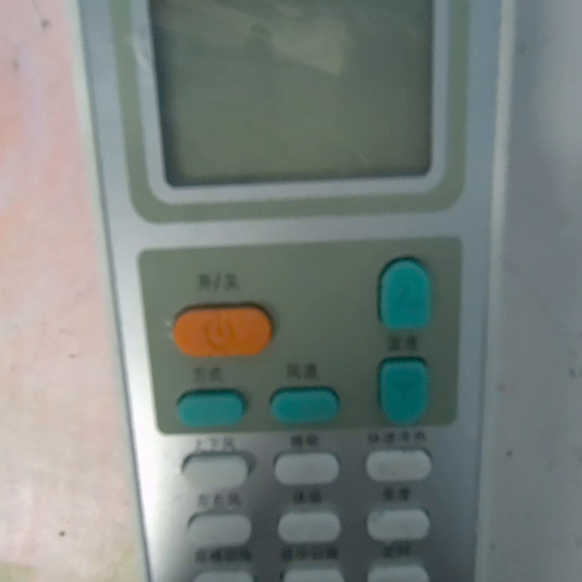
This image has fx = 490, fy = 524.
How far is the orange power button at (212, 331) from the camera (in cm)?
6.4
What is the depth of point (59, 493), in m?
0.092
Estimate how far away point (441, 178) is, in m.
0.063
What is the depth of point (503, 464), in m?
0.089
